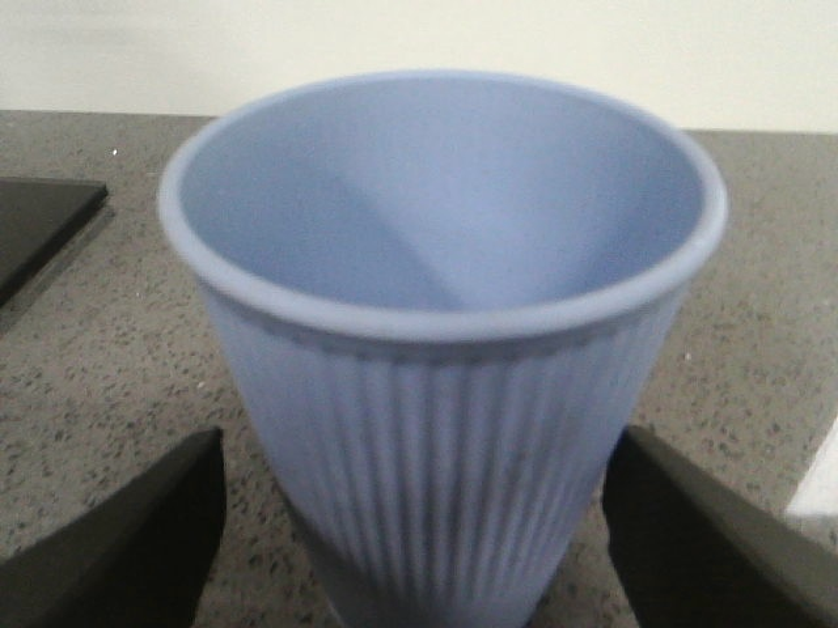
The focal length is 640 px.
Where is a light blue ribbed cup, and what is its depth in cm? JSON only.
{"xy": [443, 262], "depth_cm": 13.5}
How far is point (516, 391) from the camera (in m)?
0.07
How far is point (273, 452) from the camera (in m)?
0.10
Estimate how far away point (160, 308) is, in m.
0.25
